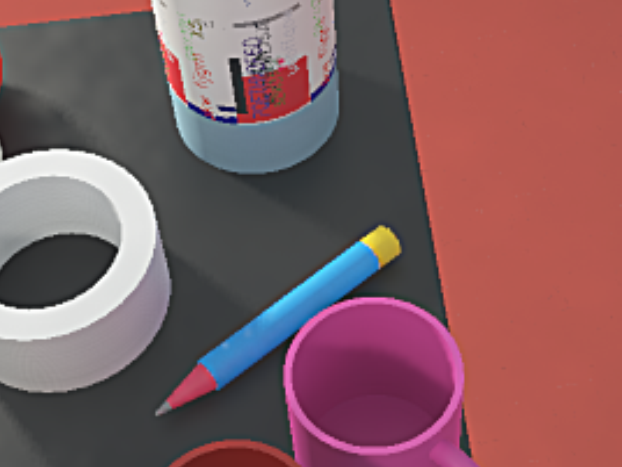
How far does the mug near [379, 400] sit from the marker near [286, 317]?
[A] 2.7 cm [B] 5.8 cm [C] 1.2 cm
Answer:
B
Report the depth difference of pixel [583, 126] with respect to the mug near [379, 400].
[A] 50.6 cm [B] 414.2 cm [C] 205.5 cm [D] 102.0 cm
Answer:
D
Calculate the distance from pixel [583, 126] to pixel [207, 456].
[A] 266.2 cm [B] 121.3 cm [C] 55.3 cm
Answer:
B
